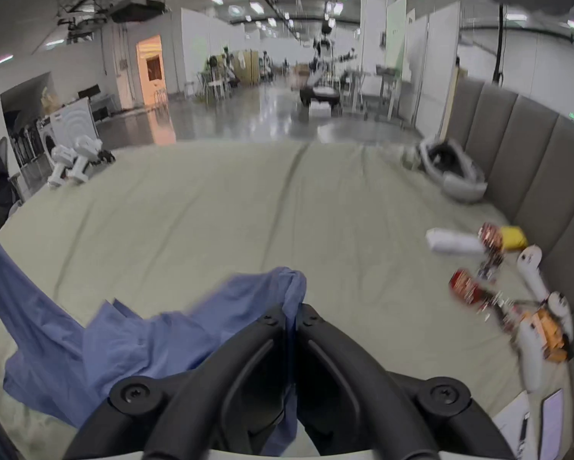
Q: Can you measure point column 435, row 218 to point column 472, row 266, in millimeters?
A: Around 147 millimeters, point to point.
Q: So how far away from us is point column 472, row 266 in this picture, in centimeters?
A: Roughly 32.7 centimeters.
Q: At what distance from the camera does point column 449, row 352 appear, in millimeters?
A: 226 millimeters or so.
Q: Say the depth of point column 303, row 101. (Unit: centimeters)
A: Around 346.4 centimeters.
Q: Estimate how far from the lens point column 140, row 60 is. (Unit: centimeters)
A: I'd say 437.9 centimeters.
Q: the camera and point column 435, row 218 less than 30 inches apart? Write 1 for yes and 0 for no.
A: 1
